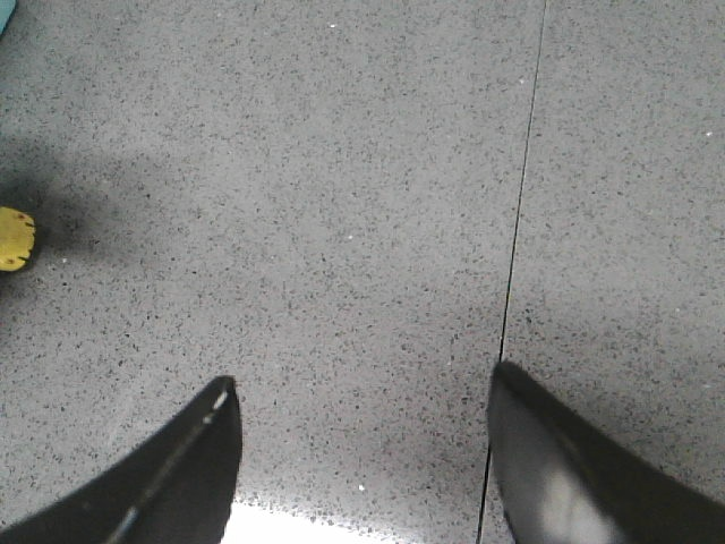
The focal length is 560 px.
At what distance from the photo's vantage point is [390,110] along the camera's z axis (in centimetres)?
39.8

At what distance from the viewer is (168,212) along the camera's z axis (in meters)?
0.392

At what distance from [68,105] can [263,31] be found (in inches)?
6.37

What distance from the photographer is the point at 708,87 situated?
37.3cm

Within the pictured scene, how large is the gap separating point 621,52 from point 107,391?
1.346ft

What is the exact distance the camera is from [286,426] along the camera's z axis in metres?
0.332

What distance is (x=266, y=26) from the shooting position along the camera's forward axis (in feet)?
1.438

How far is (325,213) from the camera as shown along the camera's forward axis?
1.236 feet

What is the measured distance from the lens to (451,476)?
312mm

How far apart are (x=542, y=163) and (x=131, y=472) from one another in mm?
341

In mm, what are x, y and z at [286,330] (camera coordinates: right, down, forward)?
(-46, 45, 352)

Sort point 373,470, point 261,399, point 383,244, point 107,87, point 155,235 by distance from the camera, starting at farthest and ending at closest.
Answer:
point 107,87, point 155,235, point 383,244, point 261,399, point 373,470

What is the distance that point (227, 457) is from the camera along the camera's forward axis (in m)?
0.100

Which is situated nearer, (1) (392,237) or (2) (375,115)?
(1) (392,237)

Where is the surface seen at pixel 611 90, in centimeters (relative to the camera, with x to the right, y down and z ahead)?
(17.1, -11.4, 38.1)

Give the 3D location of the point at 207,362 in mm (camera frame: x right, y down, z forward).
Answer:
(-95, 65, 352)

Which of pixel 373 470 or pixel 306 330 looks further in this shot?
pixel 306 330

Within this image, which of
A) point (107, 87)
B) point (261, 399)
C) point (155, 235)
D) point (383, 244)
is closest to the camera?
point (261, 399)

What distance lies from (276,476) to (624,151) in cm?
29.7

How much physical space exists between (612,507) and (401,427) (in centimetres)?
26.7

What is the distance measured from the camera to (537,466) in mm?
88

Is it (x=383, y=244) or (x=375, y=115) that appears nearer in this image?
(x=383, y=244)

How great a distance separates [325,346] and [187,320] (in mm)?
93
